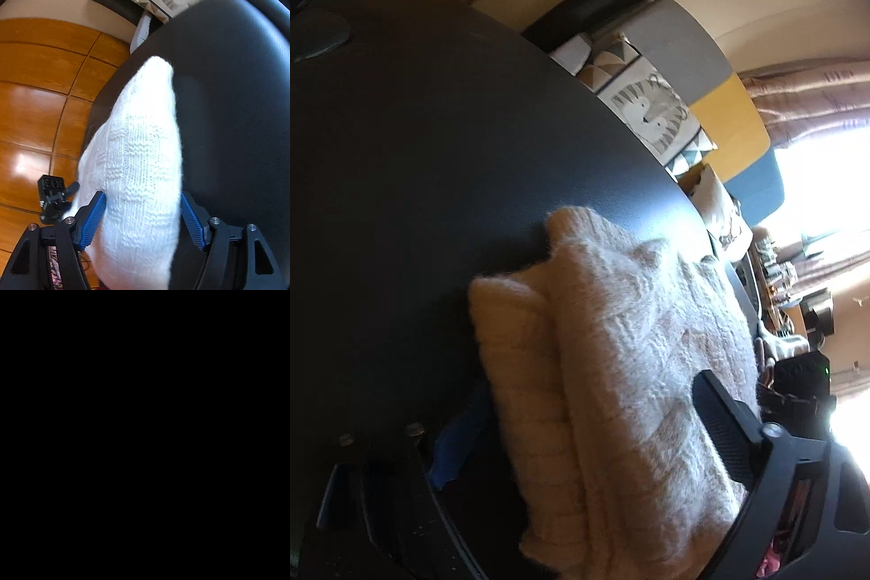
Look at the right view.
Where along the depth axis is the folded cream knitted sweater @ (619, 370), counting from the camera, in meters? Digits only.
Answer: 0.10
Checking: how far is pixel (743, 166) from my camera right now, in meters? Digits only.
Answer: 0.90
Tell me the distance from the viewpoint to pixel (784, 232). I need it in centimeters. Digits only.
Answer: 147
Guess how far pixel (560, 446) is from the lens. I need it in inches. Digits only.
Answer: 4
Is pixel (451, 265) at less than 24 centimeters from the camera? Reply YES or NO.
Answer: YES.
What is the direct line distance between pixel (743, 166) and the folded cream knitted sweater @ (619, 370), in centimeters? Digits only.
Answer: 117
